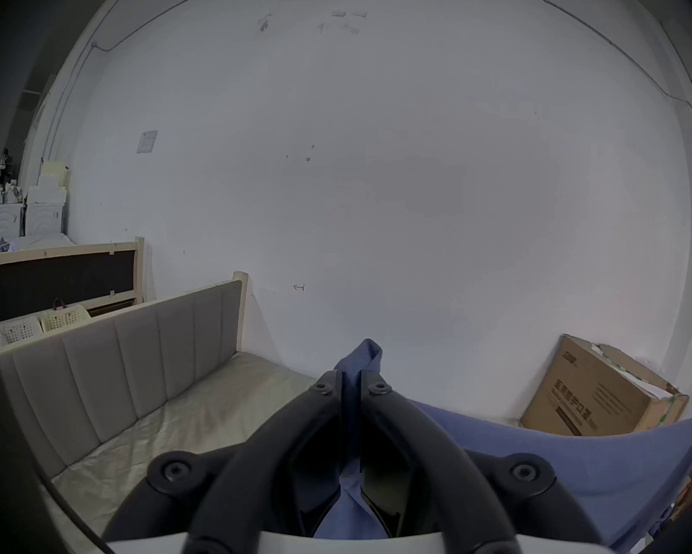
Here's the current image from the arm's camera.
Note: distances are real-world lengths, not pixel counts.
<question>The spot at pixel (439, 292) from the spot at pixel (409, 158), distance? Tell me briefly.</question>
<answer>About 545 mm apart.</answer>
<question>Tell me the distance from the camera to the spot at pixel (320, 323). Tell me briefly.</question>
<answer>Depth: 1034 mm.</answer>
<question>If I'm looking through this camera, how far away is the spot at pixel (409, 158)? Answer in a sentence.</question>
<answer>Its depth is about 856 mm.</answer>
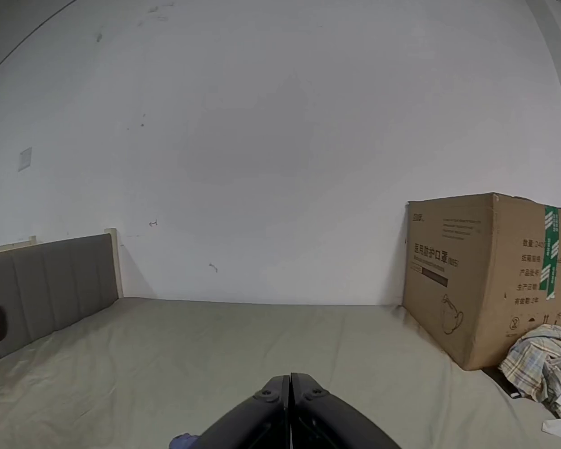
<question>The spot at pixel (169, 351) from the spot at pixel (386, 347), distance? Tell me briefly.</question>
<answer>About 681 mm apart.</answer>
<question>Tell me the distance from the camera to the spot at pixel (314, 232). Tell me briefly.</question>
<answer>Depth: 1135 mm.</answer>
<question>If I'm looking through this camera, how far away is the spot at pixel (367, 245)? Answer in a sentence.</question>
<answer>Its depth is about 1108 mm.</answer>
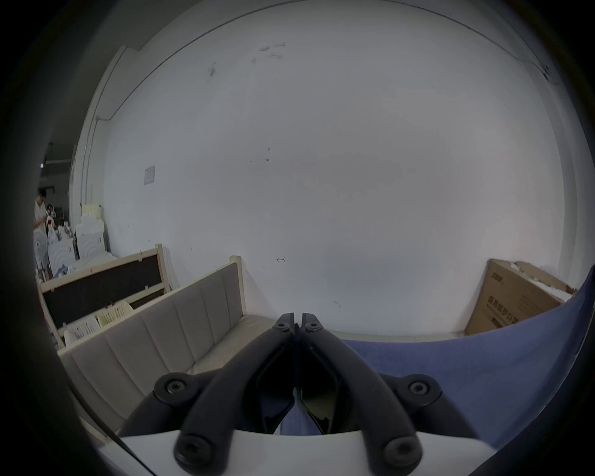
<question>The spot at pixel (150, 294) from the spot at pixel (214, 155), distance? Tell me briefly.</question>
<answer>About 1272 mm apart.</answer>
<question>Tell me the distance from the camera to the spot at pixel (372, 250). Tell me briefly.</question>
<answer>Depth: 808 mm.</answer>
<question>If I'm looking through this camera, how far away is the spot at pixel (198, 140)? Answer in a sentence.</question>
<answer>Its depth is about 998 mm.</answer>
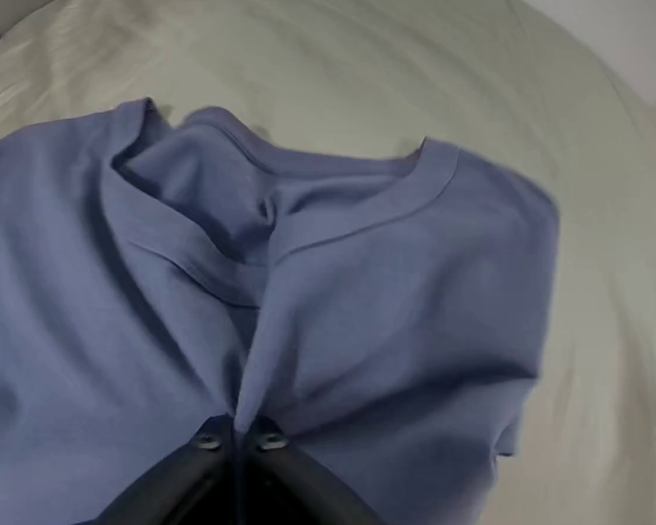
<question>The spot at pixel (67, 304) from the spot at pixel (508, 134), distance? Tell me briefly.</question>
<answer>About 267 mm apart.</answer>
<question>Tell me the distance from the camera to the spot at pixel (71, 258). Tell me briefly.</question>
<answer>Depth: 102 mm.</answer>
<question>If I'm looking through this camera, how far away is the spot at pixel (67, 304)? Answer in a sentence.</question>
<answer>Its depth is about 97 mm.</answer>
